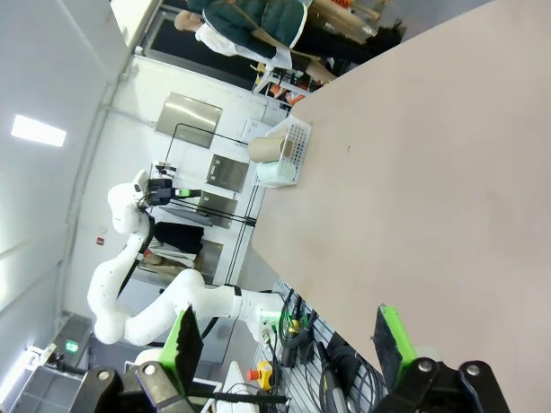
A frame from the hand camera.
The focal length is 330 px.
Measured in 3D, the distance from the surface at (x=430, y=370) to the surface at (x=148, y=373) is 0.1 m.
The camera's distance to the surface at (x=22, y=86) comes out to 1.8 m.
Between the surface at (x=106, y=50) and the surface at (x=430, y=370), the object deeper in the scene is the surface at (x=106, y=50).
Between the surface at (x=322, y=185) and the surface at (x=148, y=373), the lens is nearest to the surface at (x=148, y=373).
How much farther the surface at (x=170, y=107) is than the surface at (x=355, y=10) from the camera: 1.3 m.
